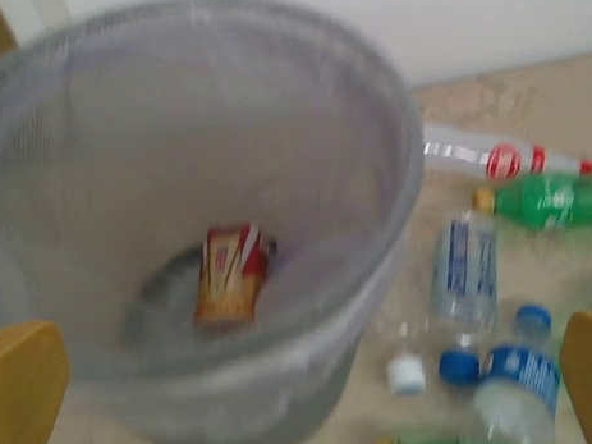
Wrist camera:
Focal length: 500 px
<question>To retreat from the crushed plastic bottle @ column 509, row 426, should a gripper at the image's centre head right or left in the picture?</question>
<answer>left</answer>
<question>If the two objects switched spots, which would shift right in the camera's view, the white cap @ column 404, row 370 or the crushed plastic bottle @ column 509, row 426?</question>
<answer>the white cap</answer>
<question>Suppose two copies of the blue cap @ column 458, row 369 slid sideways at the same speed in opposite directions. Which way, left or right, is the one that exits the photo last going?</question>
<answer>left</answer>
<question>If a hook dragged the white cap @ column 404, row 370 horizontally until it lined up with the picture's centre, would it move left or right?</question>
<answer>left</answer>
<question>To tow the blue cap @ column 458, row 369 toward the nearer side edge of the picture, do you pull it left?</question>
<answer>no</answer>
